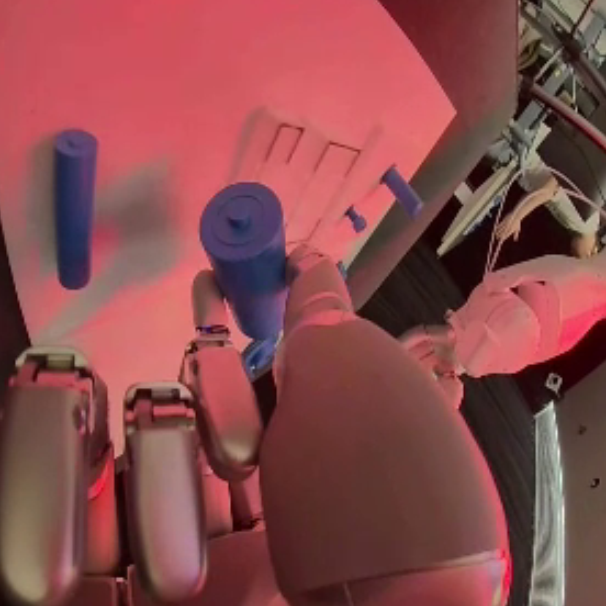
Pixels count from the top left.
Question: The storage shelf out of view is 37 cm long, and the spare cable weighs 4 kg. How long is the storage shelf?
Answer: 37 cm

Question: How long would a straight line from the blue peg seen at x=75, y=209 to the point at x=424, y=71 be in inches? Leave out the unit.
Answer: 9.8

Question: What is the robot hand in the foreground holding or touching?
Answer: It is gripping a blue cylinder between its thumb and a finger.

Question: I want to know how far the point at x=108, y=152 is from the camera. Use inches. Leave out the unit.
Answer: 3.6

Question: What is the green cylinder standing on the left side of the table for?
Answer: It's blue, not green, and its purpose isn't clear.

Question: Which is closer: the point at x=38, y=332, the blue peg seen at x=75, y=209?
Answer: blue peg seen at x=75, y=209

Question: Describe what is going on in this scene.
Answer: A robot hand with metallic fingers is reaching over a table lit in red or pink. Several blue cylindrical pieces and a pale slotted object are on the table. Another robot hand is visible to the right, with a person and some equipment in the background.

